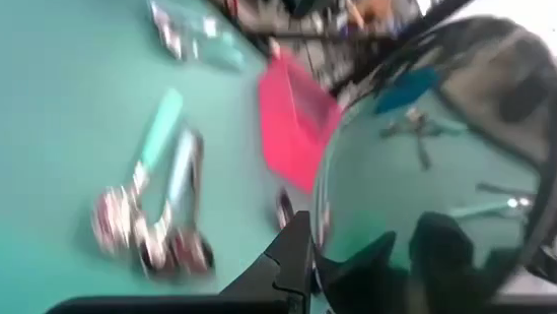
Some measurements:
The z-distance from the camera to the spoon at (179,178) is 29.6 cm.
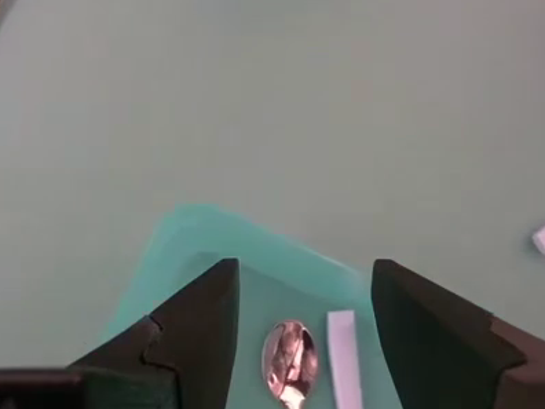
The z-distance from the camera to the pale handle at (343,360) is 24.0 cm.
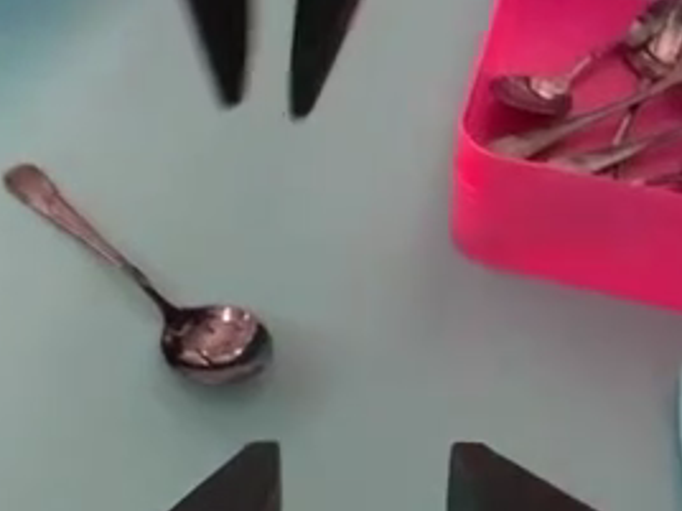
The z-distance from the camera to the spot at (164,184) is 38.4 cm.
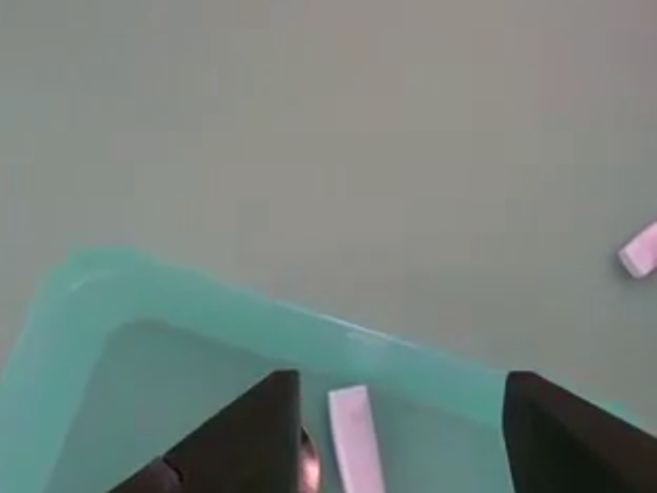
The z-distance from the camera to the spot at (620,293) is 28.5 cm.
